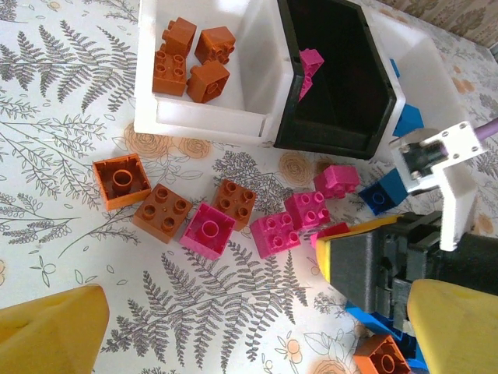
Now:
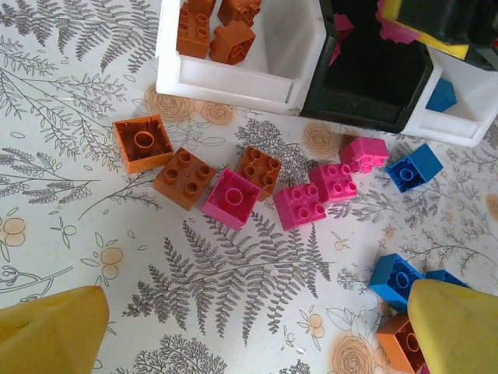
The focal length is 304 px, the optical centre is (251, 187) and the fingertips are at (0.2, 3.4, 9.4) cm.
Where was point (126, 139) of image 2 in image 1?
[105, 177]
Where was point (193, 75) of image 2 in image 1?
[169, 115]
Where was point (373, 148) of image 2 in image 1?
[345, 175]
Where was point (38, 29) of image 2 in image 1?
[21, 74]
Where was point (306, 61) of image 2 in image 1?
[277, 97]
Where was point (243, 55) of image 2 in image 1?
[219, 91]
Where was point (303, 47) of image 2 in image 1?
[273, 84]
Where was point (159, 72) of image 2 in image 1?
[137, 113]
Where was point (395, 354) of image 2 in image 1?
out of view
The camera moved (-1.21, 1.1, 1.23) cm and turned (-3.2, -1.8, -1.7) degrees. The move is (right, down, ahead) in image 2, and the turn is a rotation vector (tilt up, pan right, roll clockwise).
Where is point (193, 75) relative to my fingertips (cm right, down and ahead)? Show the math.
In image 1: (169, 115)
Lens distortion: small
With the camera's turn undone = (169, 115) rotated by (3.2, 1.8, 1.7) degrees = (180, 95)
Parallax in y = 95 - 75 = 20 px
Pixels from centre = 95 - 187 = -92 px
Depth = (focal length * move down - pixels from centre * move ahead) / parallax = (304 * 1.1 - (-92) * 1.23) / 20 = (334.4 - (-113.16)) / 20 = 447.56 / 20 = 22.4 cm
Right of the camera = (x - centre x) * depth / focal length = (193 - 251) * 22.4 / 304 = -4.3 cm
Down from the camera = (y - centre y) * depth / focal length = (75 - 187) * 22.4 / 304 = -8.3 cm
Offset = (right, down, depth) - fingertips = (-4.3, -8.3, 22.4) - (0.2, 3.4, 9.4) = (-4.5, -11.7, 13.0) cm
Between the fingers? no
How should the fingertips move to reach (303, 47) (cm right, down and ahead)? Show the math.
In image 1: (273, 84)
Lens distortion: small, but there's too little parallax to triangulate reliably
Depth by eye: about 24.6 cm
Right of the camera = (x - centre x) * depth / focal length = (303 - 251) * 24.6 / 304 = 4.2 cm
Down from the camera = (y - centre y) * depth / focal length = (47 - 187) * 24.6 / 304 = -11.3 cm
Offset = (right, down, depth) - fingertips = (4.2, -11.3, 24.6) - (0.2, 3.4, 9.4) = (4.0, -14.7, 15.2) cm
Between the fingers? no
